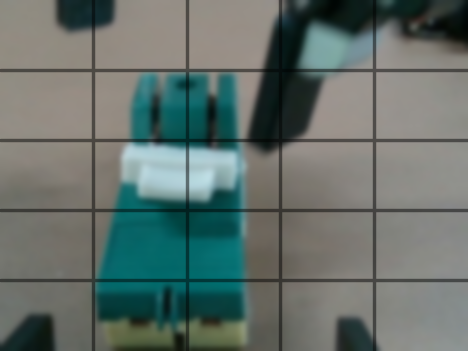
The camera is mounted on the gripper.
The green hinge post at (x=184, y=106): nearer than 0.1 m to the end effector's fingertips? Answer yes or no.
Yes

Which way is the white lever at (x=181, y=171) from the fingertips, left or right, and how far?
0.004 m left

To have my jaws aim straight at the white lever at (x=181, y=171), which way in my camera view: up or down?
Up

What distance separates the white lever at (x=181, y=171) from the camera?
0.157 m

